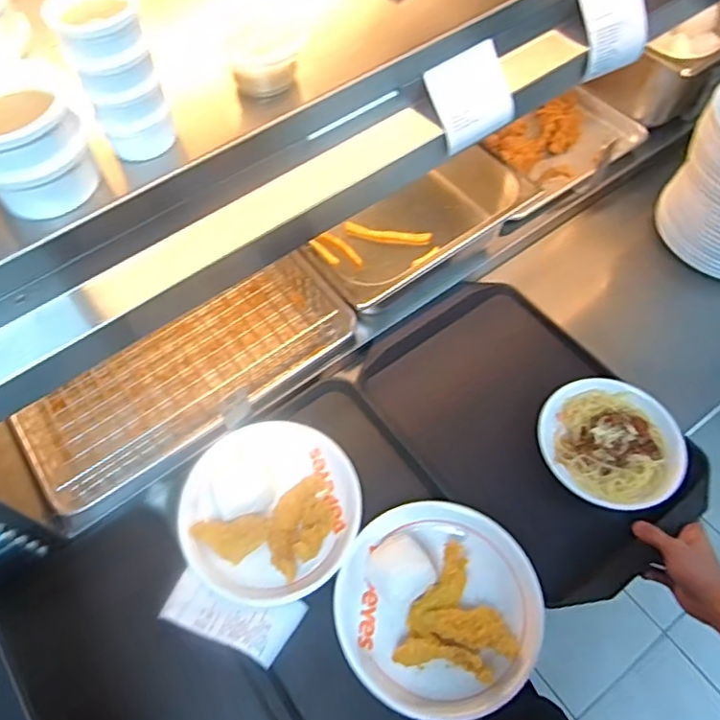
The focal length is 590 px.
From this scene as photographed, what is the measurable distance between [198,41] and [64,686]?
0.687 m

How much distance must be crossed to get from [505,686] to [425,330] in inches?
17.80

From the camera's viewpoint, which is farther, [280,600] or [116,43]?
[280,600]

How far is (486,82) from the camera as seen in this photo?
0.541 metres

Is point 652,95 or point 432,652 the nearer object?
point 432,652

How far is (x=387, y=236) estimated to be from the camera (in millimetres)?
906

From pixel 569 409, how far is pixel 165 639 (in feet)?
1.878

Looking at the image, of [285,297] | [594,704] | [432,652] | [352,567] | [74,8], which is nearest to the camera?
[74,8]

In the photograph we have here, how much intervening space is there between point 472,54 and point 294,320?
1.380 ft

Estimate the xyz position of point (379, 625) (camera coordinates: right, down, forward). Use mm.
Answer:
(21, 297, 667)

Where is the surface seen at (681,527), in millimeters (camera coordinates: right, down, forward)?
(369, 193, 705)

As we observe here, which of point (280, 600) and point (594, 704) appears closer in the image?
point (280, 600)

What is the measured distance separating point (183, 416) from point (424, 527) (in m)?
0.330

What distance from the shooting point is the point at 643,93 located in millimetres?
973

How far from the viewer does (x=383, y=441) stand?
0.787 m

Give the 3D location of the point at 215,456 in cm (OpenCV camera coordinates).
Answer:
(-18.0, 12.0, 72.1)

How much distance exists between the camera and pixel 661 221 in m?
0.930

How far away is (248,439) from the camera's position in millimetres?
741

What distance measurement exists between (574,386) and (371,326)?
0.941 feet

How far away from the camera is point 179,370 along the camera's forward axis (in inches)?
31.39

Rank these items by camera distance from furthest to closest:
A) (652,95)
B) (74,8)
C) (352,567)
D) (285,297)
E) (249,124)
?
(652,95)
(285,297)
(352,567)
(249,124)
(74,8)

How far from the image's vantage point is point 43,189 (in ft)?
1.287

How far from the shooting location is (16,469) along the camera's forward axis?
2.302 feet
